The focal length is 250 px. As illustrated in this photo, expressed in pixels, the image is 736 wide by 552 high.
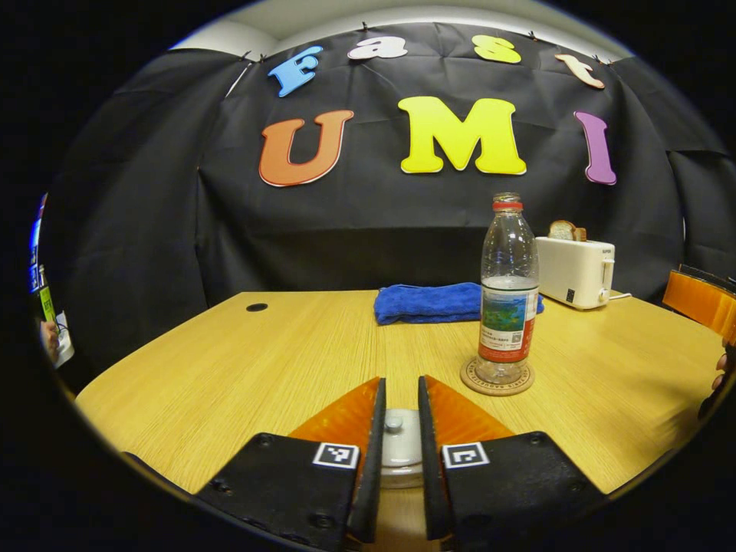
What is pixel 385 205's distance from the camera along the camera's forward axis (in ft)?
1.998

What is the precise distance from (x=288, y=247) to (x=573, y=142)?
3.092ft

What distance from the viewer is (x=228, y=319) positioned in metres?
0.472

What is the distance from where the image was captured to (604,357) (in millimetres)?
193

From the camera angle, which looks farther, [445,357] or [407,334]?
[407,334]

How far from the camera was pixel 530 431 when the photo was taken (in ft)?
0.439

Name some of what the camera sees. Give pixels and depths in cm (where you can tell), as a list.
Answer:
- folded blue towel (428,303): 42.7 cm
- round coaster (498,389): 20.1 cm
- white toaster (576,270): 34.7 cm
- wooden table (239,367): 28.2 cm
- clear water bottle (507,291)
- pale teapot lid (401,453): 8.4 cm

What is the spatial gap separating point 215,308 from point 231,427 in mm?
468

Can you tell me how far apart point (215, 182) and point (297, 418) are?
83.7 centimetres

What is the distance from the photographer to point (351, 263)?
25.94 inches

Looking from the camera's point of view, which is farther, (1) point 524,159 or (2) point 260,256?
(2) point 260,256

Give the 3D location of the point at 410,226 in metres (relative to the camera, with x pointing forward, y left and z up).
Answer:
(0.604, -0.106, 0.143)

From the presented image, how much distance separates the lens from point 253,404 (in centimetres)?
20.8

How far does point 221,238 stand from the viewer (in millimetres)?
720

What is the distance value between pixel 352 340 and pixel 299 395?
154 millimetres

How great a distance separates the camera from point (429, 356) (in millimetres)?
299

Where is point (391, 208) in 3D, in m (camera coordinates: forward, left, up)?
(0.607, -0.056, 0.199)
